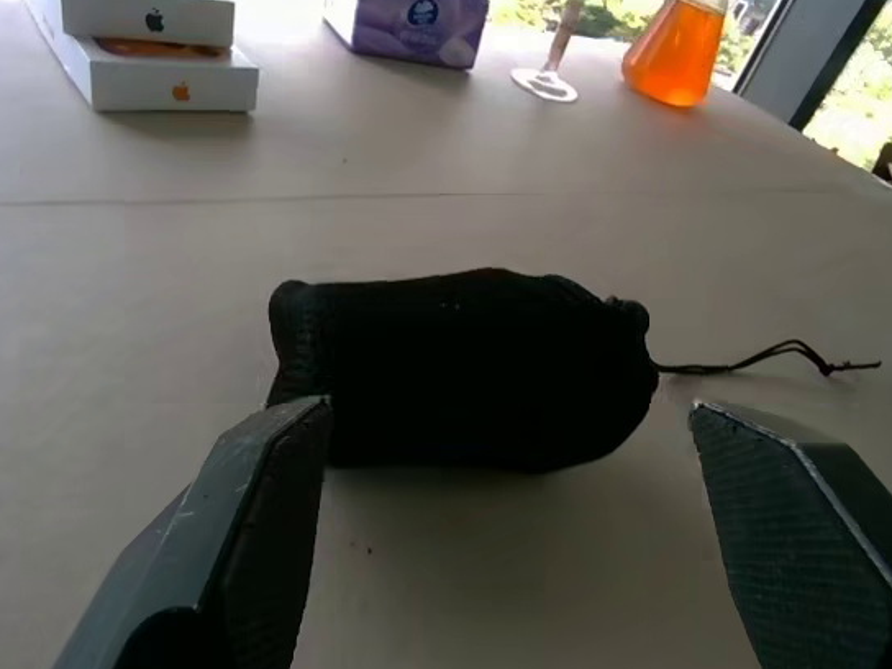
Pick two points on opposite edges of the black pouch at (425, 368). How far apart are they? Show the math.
Physical span ≈ 13.3 cm
Edges: (280, 366), (657, 373)
Span in pixels = √((657 - 280)² + (373 - 366)²) = 377 px
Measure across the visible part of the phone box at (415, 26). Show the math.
Physical span ≈ 13.5 cm
Edges: (332, 26), (482, 26)
Span in pixels = 482 - 332 = 150 px
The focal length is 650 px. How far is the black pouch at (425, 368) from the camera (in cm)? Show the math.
Distance from the camera = focal length × physical span / span in pixels = 650 × 13.3 / 377 = 22.9 cm
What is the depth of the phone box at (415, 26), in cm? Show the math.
Distance from the camera = focal length × physical span / span in pixels = 650 × 13.5 / 150 = 58.5 cm
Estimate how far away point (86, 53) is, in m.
0.355
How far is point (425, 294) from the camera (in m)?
0.211
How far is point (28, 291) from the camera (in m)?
0.248
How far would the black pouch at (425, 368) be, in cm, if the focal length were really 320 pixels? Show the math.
Distance from the camera = focal length × physical span / span in pixels = 320 × 13.3 / 377 = 11.3 cm
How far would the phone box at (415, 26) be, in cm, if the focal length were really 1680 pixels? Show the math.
Distance from the camera = focal length × physical span / span in pixels = 1680 × 13.5 / 150 = 151.2 cm
